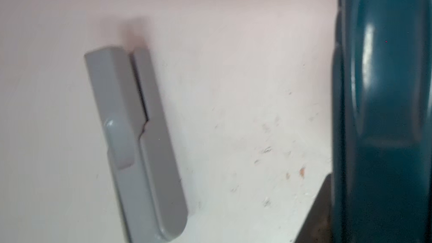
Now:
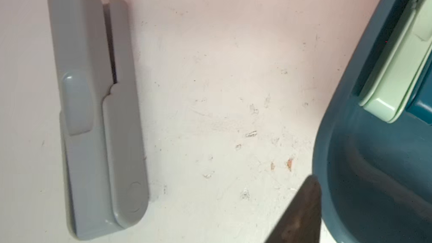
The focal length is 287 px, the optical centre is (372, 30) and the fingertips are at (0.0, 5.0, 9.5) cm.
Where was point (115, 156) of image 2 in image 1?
[156, 182]
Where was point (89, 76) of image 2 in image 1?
[126, 118]
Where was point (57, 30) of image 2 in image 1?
[95, 84]
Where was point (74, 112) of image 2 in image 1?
[118, 150]
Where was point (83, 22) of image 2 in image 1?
[115, 74]
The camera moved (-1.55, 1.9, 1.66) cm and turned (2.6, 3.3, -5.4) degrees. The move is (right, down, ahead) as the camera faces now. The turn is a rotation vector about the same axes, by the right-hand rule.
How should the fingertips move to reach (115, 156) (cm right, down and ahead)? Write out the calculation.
Match in image 1: (156, 182)
Lens distortion: small, but non-square pixels can throw off triangulation
Estimated depth ≈ 17.1 cm
Right of the camera ≈ -15.4 cm
Down from the camera ≈ 7.1 cm
From the fingertips = (right, down, depth) − fingertips = (-15.4, 7.1, 17.1) − (0.0, 5.0, 9.5) = (-15.4, 2.1, 7.6) cm
Would the fingertips close on that exact spot? no
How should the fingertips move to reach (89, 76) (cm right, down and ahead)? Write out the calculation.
Match in image 1: (126, 118)
Lens distortion: small, but non-square pixels can throw off triangulation
Estimated depth ≈ 17.1 cm
Right of the camera = (x − centre x) × depth / focal length = (89 − 372) × 17.1 / 287 = -16.9 cm
Down from the camera = (y − centre y) × depth / focal length = (76 − 30) × 17.1 / 287 = 2.7 cm
From the fingertips = (right, down, depth) − fingertips = (-16.9, 2.7, 17.1) − (0.0, 5.0, 9.5) = (-16.9, -2.3, 7.6) cm
Would the fingertips close on that exact spot? no
